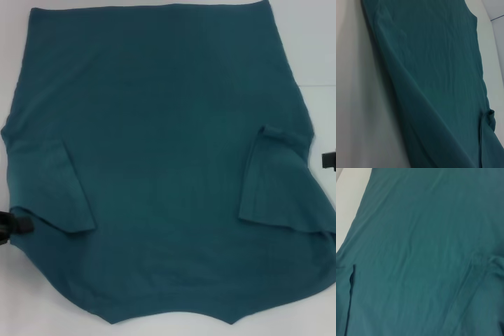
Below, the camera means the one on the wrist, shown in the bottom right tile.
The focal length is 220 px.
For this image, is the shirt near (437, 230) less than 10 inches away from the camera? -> No.
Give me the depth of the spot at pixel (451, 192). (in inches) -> I'd estimate 17.2 inches.
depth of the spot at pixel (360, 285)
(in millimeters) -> Approximately 480 millimeters.
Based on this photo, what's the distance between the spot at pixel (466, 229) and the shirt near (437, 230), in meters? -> Around 0.061 meters, point to point.
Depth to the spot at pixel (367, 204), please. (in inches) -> About 25.2 inches.
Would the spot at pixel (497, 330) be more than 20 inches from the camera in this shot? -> No.
